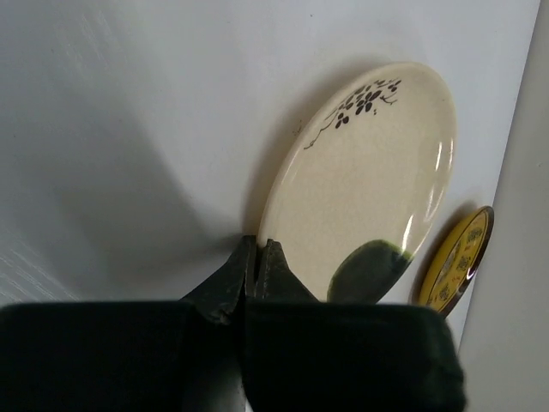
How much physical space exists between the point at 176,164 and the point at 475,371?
84.0 cm

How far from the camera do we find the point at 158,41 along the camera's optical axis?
0.320 feet

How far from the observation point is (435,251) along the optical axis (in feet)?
1.118

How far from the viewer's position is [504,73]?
11.60 inches

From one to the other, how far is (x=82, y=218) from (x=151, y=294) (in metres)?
0.041

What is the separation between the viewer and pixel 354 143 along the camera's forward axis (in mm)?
170

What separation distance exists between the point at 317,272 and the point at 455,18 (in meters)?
0.177

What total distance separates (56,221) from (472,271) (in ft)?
1.495

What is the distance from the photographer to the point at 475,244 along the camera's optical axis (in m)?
0.408

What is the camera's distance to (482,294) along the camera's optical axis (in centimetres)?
55.8

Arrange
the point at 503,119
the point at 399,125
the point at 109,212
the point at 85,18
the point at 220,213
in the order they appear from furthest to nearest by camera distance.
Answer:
1. the point at 503,119
2. the point at 399,125
3. the point at 220,213
4. the point at 109,212
5. the point at 85,18

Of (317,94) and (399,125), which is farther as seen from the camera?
(399,125)

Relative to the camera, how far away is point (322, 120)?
14.7 centimetres

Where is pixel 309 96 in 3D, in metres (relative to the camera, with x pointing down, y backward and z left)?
(-0.049, -0.146, -0.015)

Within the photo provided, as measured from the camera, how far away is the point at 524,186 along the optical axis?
0.394 m

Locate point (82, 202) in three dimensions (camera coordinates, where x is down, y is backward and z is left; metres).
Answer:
(-0.002, -0.100, 0.057)

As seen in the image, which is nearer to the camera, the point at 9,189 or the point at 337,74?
the point at 9,189

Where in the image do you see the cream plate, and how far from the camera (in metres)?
(369, 172), 0.189 metres
